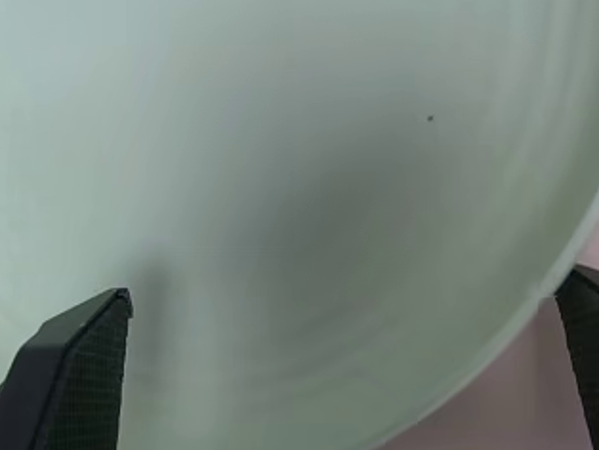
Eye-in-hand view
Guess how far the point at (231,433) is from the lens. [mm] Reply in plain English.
151 millimetres from the camera.
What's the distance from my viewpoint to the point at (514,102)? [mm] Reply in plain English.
The depth is 145 millimetres.
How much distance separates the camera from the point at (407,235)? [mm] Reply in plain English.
About 151 millimetres from the camera.
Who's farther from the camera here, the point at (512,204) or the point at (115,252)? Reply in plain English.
The point at (115,252) is further away.
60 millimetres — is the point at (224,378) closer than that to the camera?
nope
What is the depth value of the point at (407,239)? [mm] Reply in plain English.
About 151 millimetres from the camera.
